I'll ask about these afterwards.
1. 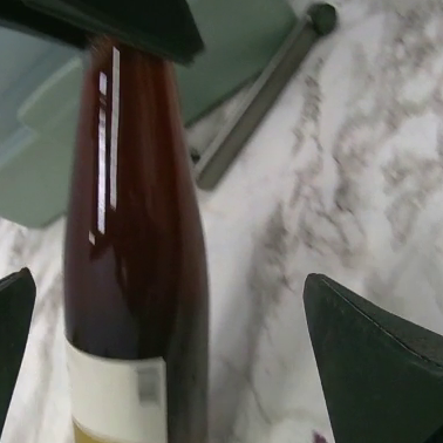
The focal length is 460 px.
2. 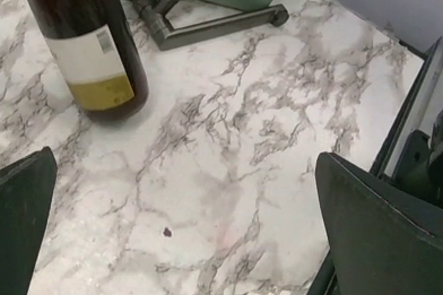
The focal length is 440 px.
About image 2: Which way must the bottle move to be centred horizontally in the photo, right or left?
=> right
